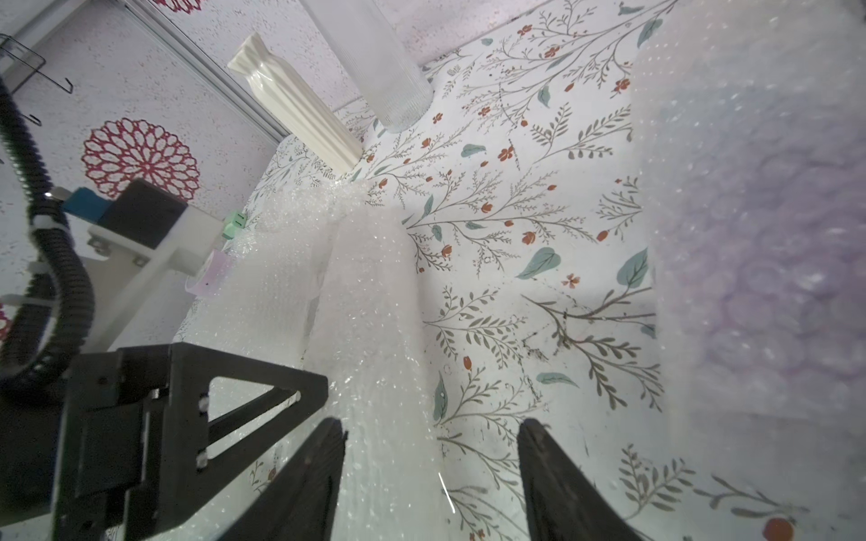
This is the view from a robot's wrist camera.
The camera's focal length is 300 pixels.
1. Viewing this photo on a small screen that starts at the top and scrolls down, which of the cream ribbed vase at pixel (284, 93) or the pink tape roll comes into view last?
the pink tape roll
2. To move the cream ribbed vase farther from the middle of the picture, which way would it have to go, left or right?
left
